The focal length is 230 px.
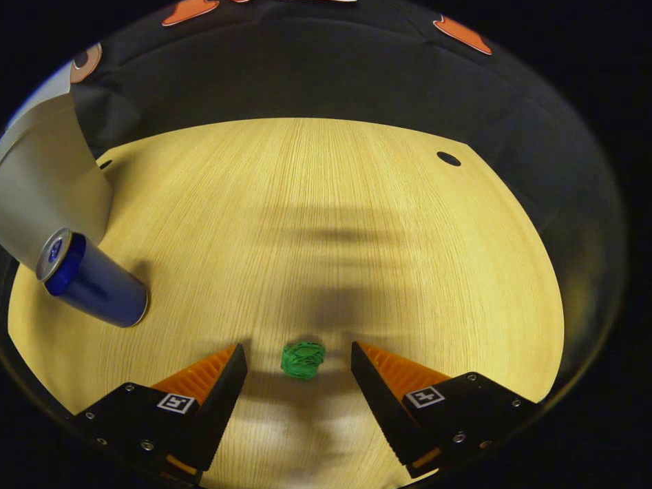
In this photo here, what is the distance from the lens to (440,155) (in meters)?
0.353

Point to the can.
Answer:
(98, 287)

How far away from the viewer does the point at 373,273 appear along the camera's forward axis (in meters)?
0.193

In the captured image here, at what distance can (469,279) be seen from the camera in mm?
199

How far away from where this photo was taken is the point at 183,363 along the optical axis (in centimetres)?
12.3

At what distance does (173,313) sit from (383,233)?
216 millimetres

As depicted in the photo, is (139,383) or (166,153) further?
(166,153)

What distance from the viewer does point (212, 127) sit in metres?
0.357

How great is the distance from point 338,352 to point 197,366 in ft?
0.330

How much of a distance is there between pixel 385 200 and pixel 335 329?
0.174 m

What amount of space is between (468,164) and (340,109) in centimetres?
29.1

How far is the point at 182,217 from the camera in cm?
20.9

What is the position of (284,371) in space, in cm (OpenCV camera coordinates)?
(-2.7, 10.4, 13.4)

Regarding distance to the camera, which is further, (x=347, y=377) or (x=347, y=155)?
(x=347, y=155)

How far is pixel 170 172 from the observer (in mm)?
260

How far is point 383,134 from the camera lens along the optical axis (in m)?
0.372

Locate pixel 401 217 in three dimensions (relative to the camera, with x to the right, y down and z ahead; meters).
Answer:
(0.085, -0.035, 0.238)
